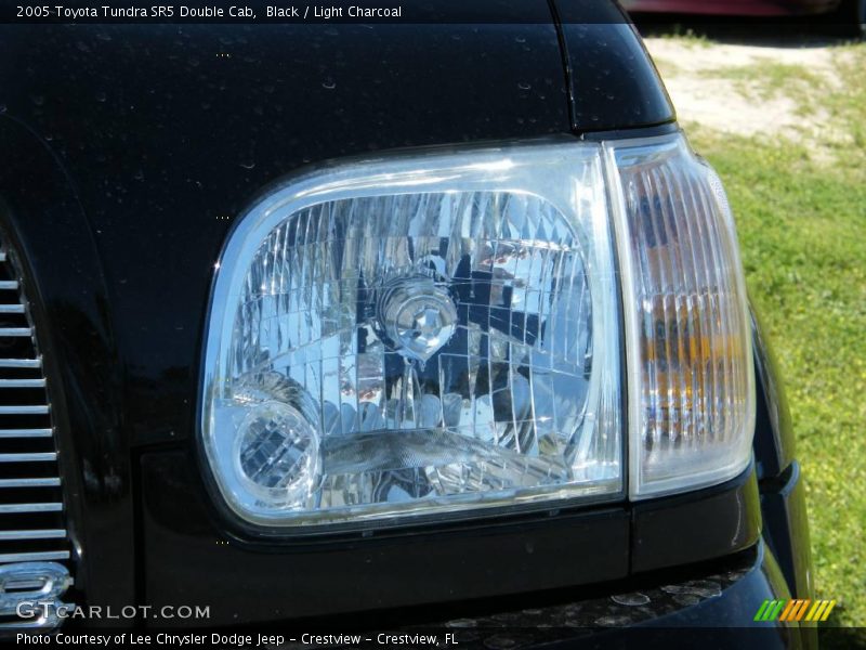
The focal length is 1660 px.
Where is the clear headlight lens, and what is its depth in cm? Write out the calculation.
Pixel: (480, 335)
Edges: (207, 378), (744, 296)
Size in the image = sqrt((744 - 207)^2 + (378 - 296)^2) = 543 px
Real size ≈ 42.0 cm
Depth = focal length * real size / size in the image = 1660 * 42.0 / 543 = 128.4 cm
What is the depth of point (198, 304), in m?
1.228
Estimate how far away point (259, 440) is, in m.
1.261
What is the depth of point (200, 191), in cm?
122.6
